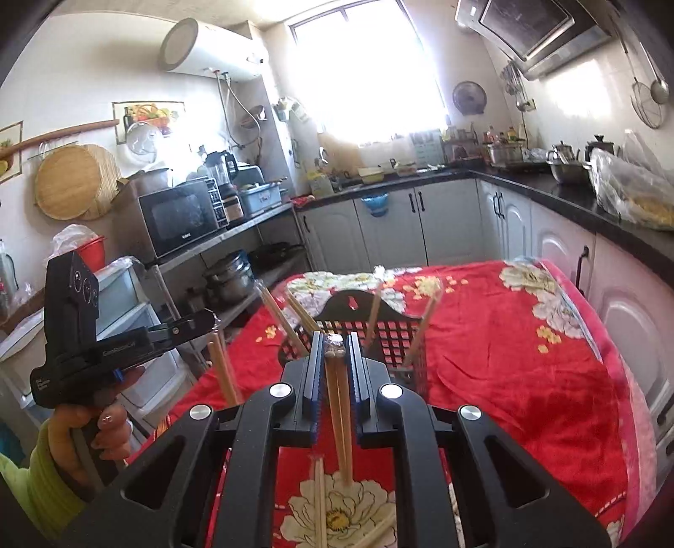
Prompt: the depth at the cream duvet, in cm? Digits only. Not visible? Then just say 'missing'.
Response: missing

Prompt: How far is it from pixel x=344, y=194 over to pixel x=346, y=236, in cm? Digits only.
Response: 30.0

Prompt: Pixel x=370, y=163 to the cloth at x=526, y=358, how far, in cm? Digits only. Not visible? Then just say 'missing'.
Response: 205.8

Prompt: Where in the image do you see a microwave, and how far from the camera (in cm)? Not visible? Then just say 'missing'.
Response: x=181, y=217, 95.0 cm

